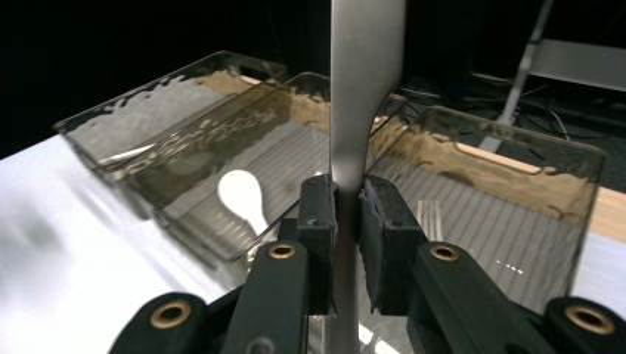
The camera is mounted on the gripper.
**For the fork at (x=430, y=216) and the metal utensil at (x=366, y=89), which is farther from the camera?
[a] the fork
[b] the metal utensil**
a

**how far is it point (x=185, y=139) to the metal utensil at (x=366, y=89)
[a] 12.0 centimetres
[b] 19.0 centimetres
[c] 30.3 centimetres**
c

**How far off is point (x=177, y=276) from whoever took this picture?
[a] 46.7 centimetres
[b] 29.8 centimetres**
b

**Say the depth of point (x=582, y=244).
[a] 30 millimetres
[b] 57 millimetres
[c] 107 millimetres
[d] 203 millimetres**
d

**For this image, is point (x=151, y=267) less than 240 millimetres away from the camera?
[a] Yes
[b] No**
b

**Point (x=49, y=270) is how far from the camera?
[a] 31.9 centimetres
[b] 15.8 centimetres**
a

